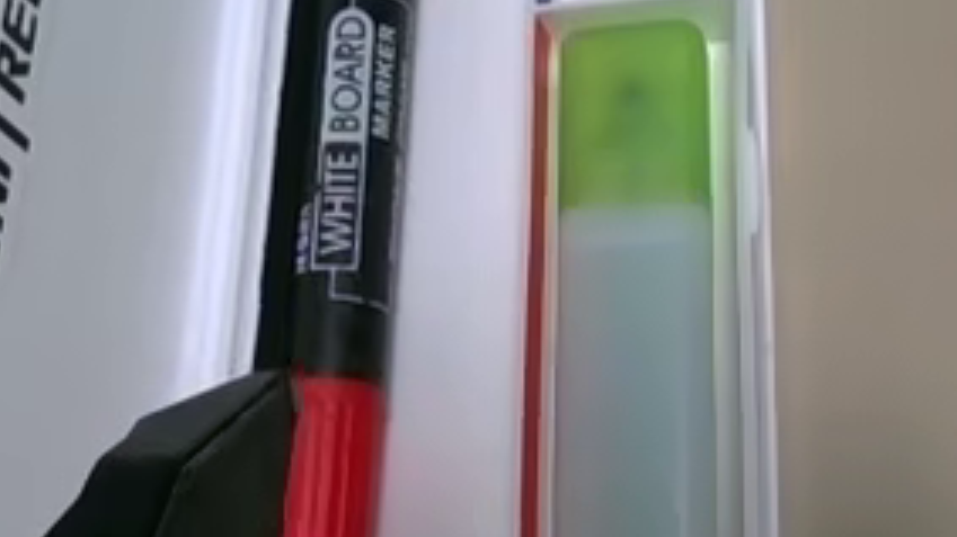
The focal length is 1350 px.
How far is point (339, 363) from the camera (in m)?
0.218
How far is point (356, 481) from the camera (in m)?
0.215
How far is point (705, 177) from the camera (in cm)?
22.1
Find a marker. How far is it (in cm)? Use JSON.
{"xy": [353, 214], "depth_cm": 22.7}
